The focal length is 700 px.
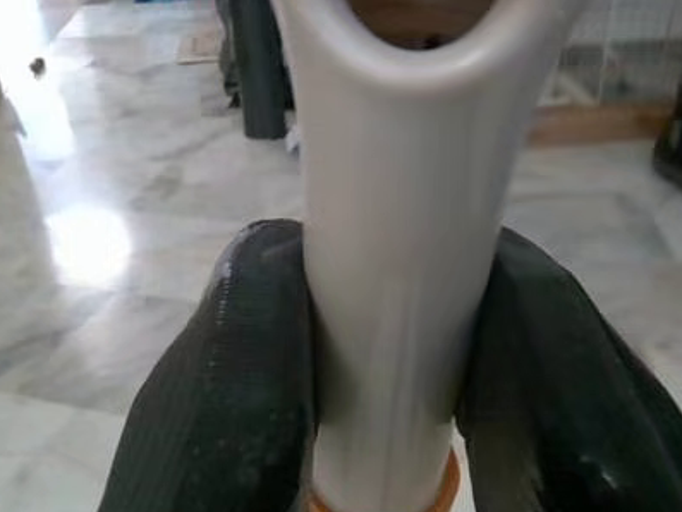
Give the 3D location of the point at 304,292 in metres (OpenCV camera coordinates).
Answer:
(-0.004, 0.004, 0.076)

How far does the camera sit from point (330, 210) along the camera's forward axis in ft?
0.221

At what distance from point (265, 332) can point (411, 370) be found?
0.79 inches

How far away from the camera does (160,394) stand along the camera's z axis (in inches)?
2.49

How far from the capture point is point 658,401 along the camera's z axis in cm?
6.6

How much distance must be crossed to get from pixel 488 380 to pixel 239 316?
0.090 feet

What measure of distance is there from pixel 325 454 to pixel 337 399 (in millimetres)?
13

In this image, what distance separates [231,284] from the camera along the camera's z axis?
73mm

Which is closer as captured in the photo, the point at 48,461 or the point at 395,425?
the point at 395,425

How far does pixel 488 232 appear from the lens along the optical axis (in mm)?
70

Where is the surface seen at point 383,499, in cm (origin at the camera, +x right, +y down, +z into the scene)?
(0.6, 3.3, 9.9)

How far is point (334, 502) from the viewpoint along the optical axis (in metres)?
0.102

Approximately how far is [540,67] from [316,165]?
0.022 m

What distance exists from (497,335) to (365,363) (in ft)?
0.049

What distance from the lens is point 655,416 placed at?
0.065 metres

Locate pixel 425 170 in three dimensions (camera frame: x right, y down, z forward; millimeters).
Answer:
(7, -7, 61)

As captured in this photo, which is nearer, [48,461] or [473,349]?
[473,349]

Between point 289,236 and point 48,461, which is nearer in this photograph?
point 289,236

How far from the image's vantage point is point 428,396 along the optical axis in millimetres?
84

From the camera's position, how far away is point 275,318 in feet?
0.226
